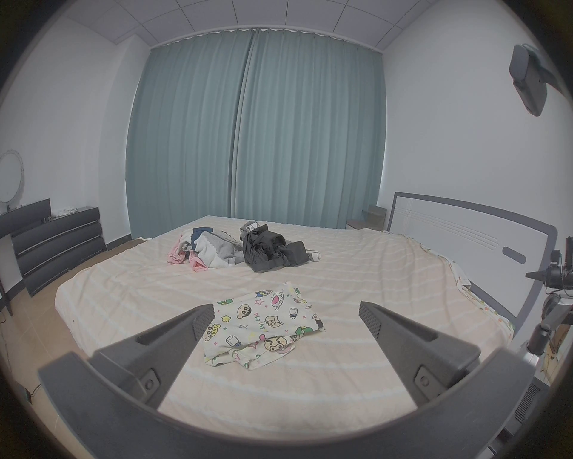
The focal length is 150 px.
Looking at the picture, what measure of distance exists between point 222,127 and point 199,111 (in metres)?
0.380

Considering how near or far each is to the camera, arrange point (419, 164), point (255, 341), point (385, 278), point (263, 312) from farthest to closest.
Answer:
point (419, 164) → point (385, 278) → point (263, 312) → point (255, 341)

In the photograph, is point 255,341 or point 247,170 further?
point 247,170

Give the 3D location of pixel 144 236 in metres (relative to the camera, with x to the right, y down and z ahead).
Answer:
(-1.970, 0.095, 1.681)

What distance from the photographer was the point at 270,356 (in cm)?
29.3

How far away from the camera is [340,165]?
162.0cm

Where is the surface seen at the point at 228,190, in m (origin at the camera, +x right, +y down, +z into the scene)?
(-0.639, -0.430, 1.615)

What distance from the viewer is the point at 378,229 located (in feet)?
5.127

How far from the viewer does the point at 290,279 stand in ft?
2.031

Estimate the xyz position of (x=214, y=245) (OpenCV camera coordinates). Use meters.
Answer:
(-0.321, 0.072, 0.650)

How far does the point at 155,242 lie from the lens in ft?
2.596

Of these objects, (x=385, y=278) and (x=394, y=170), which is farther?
(x=394, y=170)

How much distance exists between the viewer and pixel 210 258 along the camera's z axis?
617 mm

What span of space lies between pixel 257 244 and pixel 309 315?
0.396m

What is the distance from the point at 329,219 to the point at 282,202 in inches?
23.57

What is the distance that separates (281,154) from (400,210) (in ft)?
4.430

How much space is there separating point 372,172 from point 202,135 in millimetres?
2032

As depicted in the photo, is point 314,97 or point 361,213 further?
point 361,213

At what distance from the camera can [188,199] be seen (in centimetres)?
161.6

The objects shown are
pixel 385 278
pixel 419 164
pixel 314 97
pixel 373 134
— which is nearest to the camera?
pixel 385 278

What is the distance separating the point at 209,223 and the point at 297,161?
1.098 m

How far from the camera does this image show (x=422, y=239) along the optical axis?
986 mm

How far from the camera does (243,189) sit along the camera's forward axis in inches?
64.64
